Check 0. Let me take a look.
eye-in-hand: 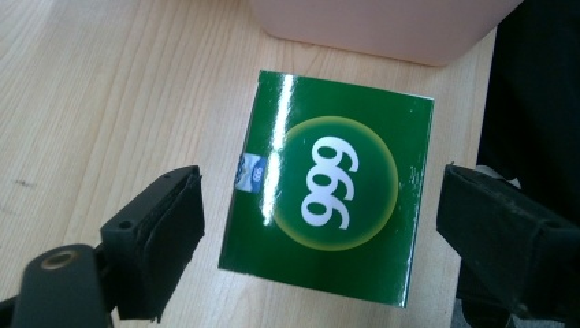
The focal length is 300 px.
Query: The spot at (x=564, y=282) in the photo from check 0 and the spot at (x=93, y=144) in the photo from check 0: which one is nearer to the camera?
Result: spot at (x=564, y=282) in the photo from check 0
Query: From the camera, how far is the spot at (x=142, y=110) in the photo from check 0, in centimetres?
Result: 21.1
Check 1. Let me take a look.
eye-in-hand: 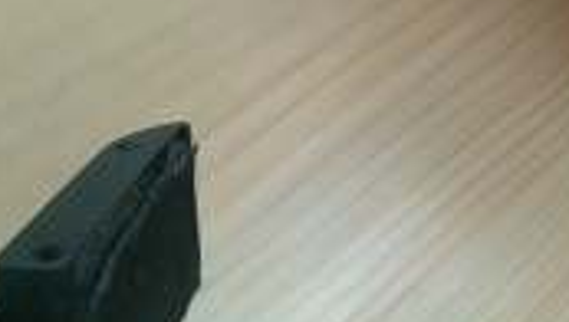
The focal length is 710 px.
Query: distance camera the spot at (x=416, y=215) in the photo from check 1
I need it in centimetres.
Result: 20.0
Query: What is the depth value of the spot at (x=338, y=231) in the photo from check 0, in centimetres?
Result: 11.7
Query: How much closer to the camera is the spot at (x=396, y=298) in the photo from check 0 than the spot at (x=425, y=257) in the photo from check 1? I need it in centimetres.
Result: 8.1
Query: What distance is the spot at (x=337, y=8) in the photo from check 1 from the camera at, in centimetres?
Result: 23.6
